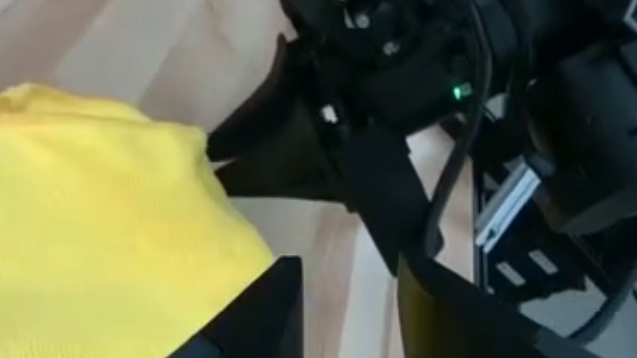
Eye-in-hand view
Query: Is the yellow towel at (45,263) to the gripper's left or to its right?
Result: Left.
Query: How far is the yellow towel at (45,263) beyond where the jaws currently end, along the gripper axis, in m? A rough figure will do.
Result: 0.10 m.
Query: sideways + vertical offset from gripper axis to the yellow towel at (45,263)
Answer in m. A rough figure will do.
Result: Left: 0.10 m; down: 0.05 m.
